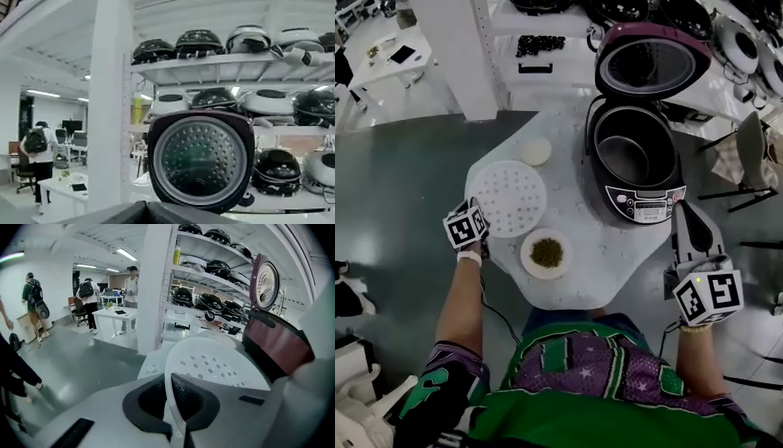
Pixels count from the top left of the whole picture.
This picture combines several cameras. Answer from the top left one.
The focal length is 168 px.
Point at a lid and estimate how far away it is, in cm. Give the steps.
Location: (200, 159)
Edge pixels: (147, 154), (253, 165)
Apparent span = sqrt((253 - 147)**2 + (165 - 154)**2) = 107 px
Actual span ~ 27.1 cm
Depth = focal length * actual span / apparent span = 168 * 27.1 / 107 = 42.5 cm
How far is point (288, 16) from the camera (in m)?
1.577
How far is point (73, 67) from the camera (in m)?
3.872
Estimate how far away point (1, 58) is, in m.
2.573
